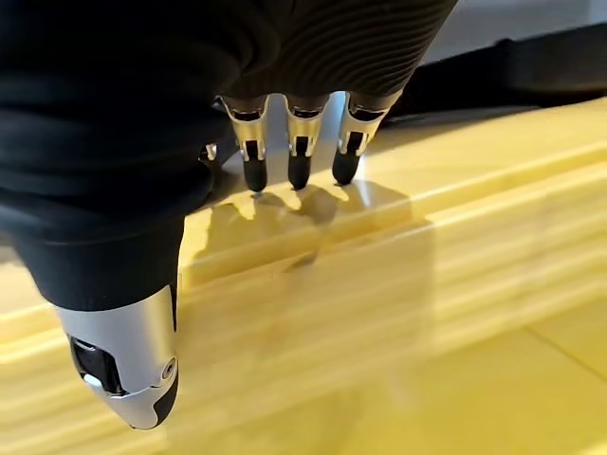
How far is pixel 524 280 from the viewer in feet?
0.413

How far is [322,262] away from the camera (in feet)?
0.365

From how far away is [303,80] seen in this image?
0.083 m

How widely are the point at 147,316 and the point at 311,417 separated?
8.9 centimetres

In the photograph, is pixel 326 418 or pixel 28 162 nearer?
pixel 28 162

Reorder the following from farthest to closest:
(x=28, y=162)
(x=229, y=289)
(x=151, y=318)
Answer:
(x=229, y=289), (x=151, y=318), (x=28, y=162)

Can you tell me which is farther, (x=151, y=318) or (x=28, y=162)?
(x=151, y=318)

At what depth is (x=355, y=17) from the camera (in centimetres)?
6.4

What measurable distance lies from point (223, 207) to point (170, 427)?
0.326 ft

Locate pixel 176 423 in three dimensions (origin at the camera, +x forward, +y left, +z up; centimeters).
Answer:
(11.9, 4.4, -7.2)

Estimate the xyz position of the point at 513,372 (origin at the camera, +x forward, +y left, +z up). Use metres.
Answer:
(0.126, -0.094, -0.055)

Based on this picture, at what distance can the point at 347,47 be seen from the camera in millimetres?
72

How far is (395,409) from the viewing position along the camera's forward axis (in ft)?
0.405

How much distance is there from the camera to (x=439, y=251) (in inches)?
4.56

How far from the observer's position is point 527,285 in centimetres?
12.7

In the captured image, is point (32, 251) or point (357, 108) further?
point (357, 108)

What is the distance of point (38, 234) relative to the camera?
0.049m

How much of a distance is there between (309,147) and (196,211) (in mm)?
66

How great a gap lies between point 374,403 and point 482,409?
0.042 m

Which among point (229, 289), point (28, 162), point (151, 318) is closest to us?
point (28, 162)

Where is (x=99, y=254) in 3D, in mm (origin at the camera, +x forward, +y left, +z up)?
(55, 35, -2)

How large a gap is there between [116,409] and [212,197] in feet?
0.359
